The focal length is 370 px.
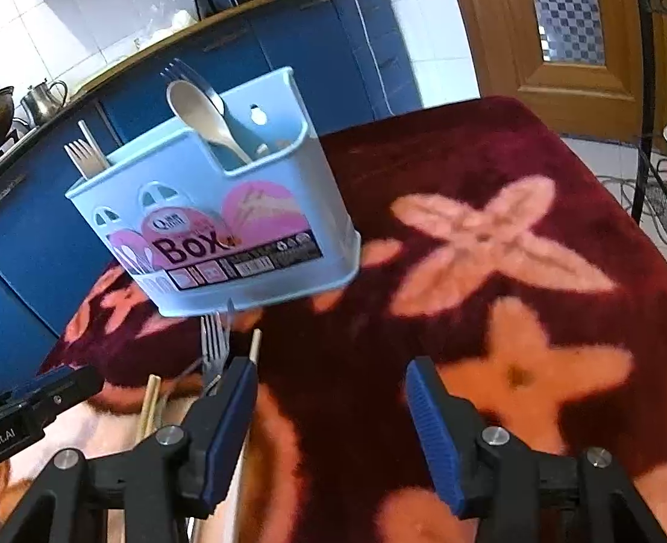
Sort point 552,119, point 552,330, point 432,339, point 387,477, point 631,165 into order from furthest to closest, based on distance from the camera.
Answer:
point 552,119
point 631,165
point 432,339
point 552,330
point 387,477

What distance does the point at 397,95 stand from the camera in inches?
54.63

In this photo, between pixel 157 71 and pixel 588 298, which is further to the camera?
pixel 157 71

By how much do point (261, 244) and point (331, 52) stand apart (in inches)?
42.67

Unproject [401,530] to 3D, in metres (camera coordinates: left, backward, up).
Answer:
(-0.028, -0.124, -0.106)

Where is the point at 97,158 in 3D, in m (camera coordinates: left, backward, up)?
(0.201, -0.258, 0.096)

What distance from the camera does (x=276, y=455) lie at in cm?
16.9

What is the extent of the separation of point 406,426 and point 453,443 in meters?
0.088

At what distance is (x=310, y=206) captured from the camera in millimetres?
220

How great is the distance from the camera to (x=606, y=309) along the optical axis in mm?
159

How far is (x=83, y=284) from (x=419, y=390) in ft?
2.596

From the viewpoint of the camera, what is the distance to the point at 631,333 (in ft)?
0.463

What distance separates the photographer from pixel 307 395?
0.191 m

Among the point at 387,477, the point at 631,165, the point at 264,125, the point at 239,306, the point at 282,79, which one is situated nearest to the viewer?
the point at 387,477

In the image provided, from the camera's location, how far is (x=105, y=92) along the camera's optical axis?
1.964 ft

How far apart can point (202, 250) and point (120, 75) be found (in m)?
0.644

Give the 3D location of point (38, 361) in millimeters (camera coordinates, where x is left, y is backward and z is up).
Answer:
(637, -593, -194)

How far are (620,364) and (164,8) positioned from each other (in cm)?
132.3

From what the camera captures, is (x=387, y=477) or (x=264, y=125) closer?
(x=387, y=477)

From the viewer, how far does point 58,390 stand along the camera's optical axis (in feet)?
0.514

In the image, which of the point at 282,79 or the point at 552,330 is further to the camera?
the point at 282,79

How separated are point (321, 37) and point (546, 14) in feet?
2.713

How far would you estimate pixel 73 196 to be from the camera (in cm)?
22.5
